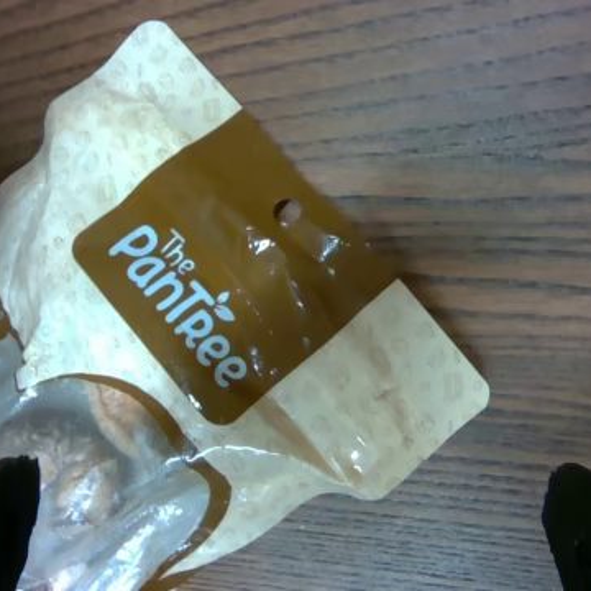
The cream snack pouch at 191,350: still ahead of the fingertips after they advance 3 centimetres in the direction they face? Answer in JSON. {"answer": true}
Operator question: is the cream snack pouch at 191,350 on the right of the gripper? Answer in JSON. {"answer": false}
